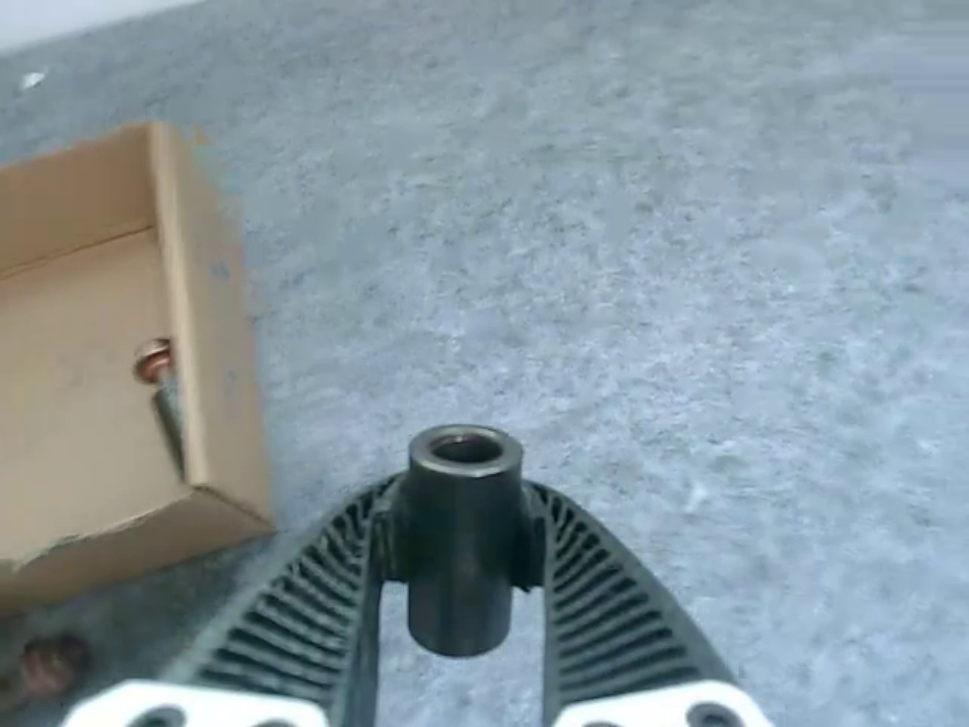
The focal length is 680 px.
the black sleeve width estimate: 0.024 m
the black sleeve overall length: 0.038 m
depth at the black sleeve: 0.111 m
